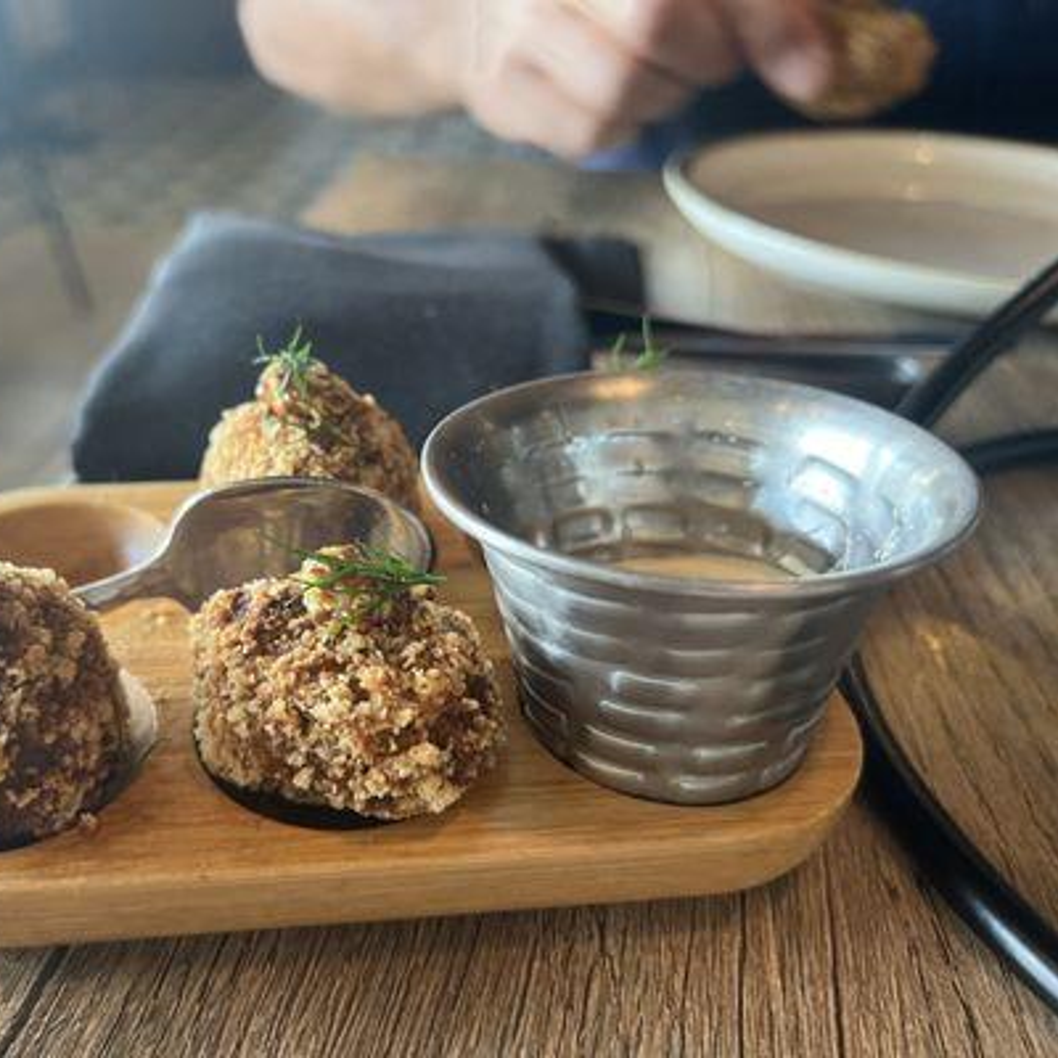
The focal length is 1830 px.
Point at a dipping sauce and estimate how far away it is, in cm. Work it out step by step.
Location: (702, 567)
Opposite edges: (612, 562), (794, 575)
Apparent size = sqrt((794 - 612)^2 + (575 - 562)^2) = 182 px
Real size ≈ 3.0 cm
Depth = focal length * real size / apparent size = 1830 * 3.0 / 182 = 30.2 cm
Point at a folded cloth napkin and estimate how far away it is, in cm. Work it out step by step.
Location: (350, 321)
Opposite edges: (96, 374), (636, 268)
Apparent size = sqrt((636 - 96)^2 + (374 - 268)^2) = 550 px
Real size ≈ 11.7 cm
Depth = focal length * real size / apparent size = 1830 * 11.7 / 550 = 38.9 cm
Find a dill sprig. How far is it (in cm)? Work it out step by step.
Location: (363, 577)
Opposite edges: (297, 575), (440, 583)
Apparent size = sqrt((440 - 297)^2 + (583 - 575)^2) = 143 px
Real size ≈ 2.1 cm
Depth = focal length * real size / apparent size = 1830 * 2.1 / 143 = 26.9 cm
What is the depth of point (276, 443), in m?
0.314
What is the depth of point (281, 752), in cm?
25.9
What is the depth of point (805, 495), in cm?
28.7
